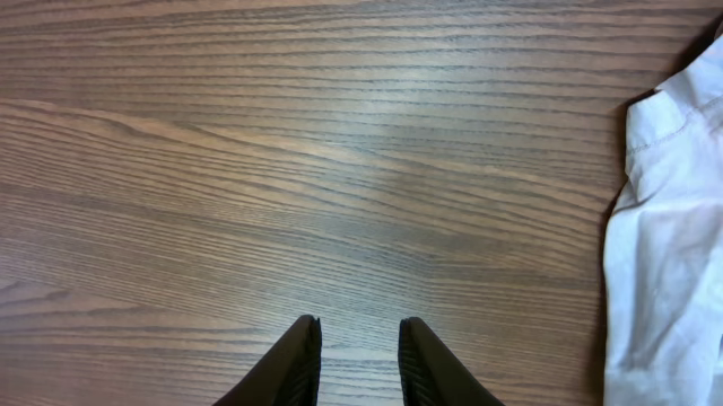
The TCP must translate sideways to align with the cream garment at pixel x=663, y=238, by 200 mm to the right.
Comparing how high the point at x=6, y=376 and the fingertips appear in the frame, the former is lower.
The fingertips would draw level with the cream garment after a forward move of 137 mm.
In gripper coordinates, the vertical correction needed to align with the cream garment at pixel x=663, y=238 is 50 mm down.
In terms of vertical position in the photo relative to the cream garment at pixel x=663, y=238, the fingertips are further down.
